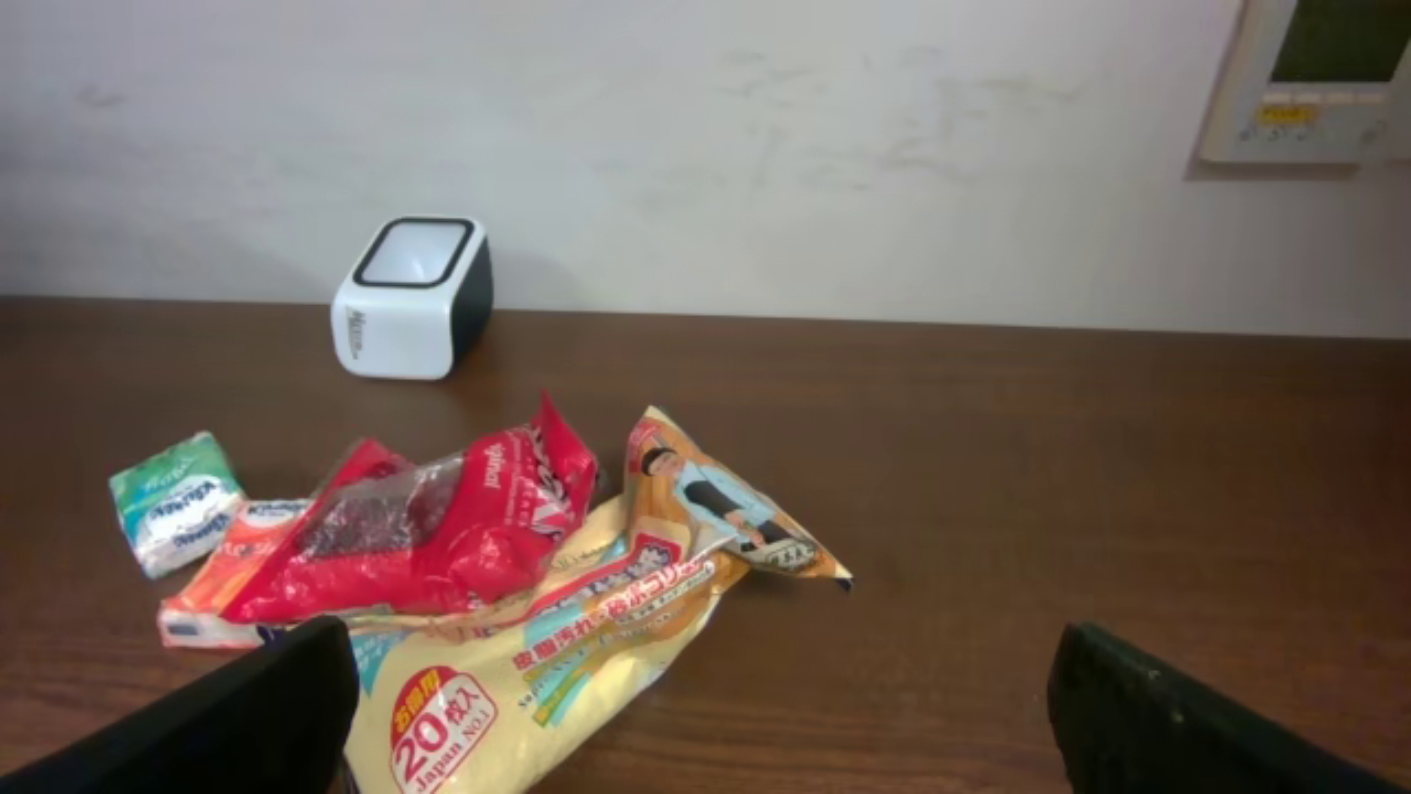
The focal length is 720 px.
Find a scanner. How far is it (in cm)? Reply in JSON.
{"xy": [413, 298], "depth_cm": 49.7}
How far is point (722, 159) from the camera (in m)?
0.56
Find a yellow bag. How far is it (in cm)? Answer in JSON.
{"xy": [576, 640], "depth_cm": 25.2}
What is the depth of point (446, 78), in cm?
54.9
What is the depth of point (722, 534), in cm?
27.7
